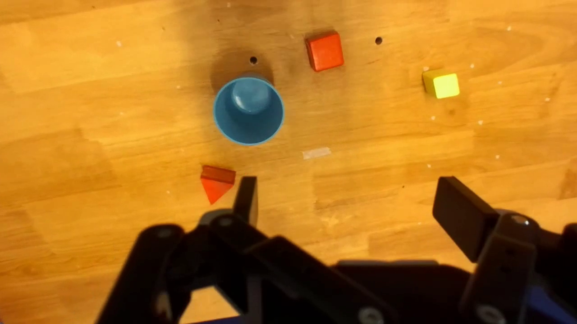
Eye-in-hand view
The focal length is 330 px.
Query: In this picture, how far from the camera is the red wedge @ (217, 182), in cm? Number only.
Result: 48.2
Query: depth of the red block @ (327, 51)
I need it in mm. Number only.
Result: 415
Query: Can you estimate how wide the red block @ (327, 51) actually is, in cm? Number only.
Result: 4.3
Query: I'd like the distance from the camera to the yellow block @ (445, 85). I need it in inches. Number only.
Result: 17.5
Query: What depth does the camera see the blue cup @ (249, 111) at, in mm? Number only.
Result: 469
